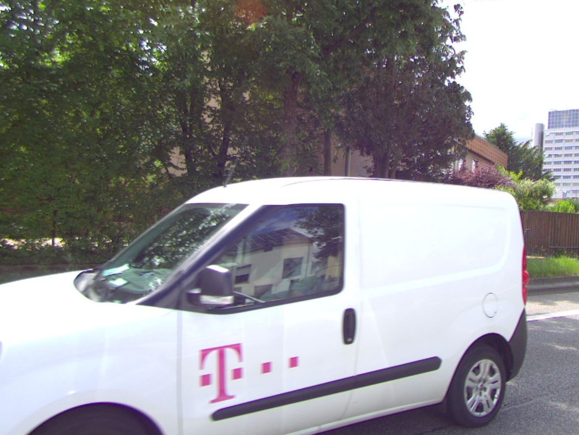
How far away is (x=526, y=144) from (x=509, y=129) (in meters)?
1.94

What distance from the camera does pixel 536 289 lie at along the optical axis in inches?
151

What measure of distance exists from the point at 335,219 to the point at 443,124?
1101 cm

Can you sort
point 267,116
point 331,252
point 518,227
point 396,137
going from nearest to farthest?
point 331,252 < point 518,227 < point 267,116 < point 396,137

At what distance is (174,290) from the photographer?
3.06m

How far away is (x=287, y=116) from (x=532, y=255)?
5708 millimetres

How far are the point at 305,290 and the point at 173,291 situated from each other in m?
0.83

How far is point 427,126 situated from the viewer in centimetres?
1376

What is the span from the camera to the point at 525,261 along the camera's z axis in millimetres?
3774

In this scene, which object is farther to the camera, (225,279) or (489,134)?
(489,134)

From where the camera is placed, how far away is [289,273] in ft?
9.48

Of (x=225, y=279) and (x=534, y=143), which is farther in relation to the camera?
(x=534, y=143)

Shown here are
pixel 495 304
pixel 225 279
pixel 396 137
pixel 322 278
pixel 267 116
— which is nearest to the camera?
pixel 322 278

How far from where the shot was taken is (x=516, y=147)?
126 ft

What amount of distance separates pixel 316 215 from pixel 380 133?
9.77 metres

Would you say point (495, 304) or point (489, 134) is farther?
point (489, 134)

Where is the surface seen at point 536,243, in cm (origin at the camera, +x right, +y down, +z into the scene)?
(206, 21, 389)

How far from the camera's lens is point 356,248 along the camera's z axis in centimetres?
365

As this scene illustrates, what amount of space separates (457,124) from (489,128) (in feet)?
93.4

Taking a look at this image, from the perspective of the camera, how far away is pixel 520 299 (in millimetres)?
3729

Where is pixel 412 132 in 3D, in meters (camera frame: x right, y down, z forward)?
(3.34, -2.22, 12.94)

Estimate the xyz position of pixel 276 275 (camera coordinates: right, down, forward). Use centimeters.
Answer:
(-8, 33, 284)

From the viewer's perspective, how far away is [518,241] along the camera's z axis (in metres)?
3.75
